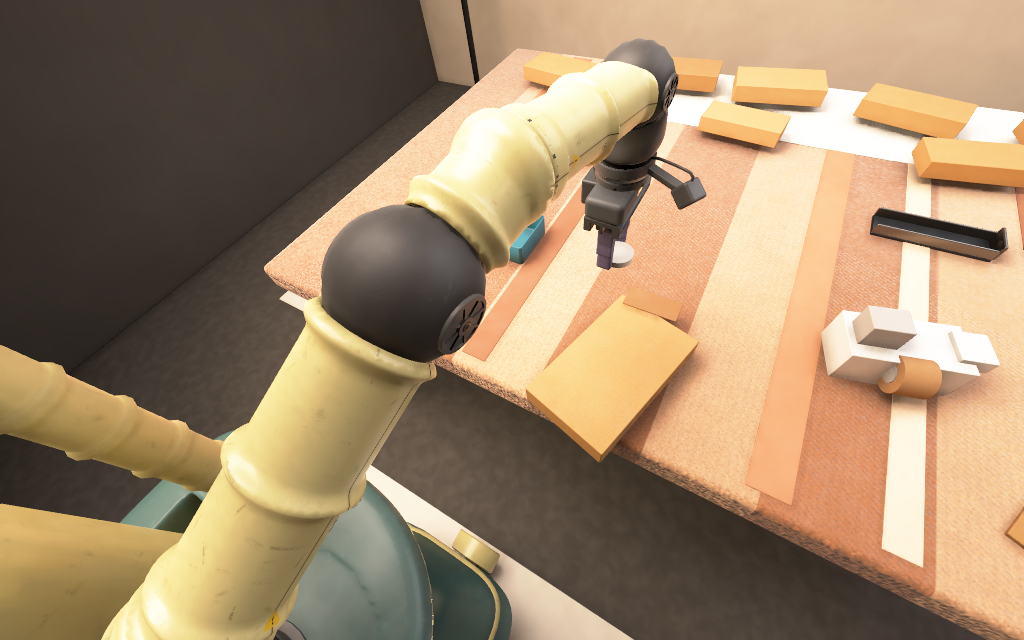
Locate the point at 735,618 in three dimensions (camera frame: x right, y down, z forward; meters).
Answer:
(0.654, 0.873, 1.164)

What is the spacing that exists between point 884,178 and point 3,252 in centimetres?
311.0

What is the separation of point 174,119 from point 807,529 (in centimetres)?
281.4

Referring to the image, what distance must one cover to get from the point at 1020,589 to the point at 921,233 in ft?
2.265

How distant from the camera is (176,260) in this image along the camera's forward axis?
2.170 meters

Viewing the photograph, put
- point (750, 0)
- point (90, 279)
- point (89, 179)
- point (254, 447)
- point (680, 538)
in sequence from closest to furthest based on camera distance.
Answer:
point (254, 447) < point (680, 538) < point (89, 179) < point (90, 279) < point (750, 0)

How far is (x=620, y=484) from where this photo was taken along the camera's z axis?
1.406 metres

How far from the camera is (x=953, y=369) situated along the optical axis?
2.154 feet

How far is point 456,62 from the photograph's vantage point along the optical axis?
3.155 m

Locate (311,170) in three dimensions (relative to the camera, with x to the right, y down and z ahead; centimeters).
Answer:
(-134.2, -100.0, 266.5)

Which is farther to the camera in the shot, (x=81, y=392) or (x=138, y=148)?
(x=138, y=148)

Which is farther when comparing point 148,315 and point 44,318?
point 148,315

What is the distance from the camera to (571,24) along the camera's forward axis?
8.304ft

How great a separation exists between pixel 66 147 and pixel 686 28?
3056 millimetres

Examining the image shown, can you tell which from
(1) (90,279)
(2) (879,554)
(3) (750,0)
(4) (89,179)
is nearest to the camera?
(2) (879,554)

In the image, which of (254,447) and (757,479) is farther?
(757,479)

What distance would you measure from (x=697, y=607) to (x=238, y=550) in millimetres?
1399

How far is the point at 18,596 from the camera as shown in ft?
0.935

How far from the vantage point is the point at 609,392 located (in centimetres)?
72.6

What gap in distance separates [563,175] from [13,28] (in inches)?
94.66

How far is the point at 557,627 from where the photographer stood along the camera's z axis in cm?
118.6

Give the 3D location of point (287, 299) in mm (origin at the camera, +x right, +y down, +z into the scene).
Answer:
(-1170, -107, 2075)

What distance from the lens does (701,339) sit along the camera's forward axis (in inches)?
32.53
